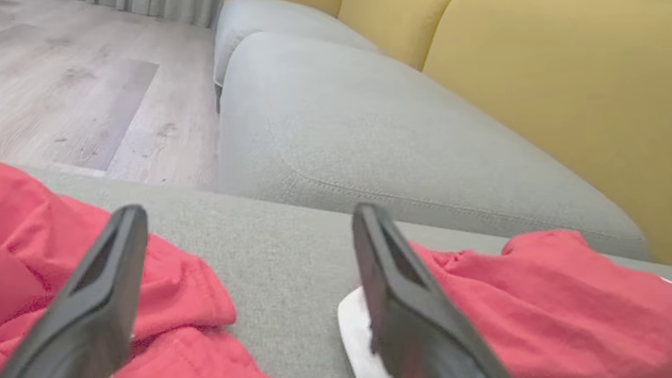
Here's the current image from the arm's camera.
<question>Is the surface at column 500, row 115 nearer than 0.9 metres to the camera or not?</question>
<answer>No</answer>
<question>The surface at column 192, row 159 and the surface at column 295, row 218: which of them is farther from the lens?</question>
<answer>The surface at column 192, row 159</answer>
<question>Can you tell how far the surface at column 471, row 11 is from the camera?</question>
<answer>1.51 metres</answer>
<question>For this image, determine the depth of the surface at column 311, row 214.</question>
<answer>0.44 metres</answer>
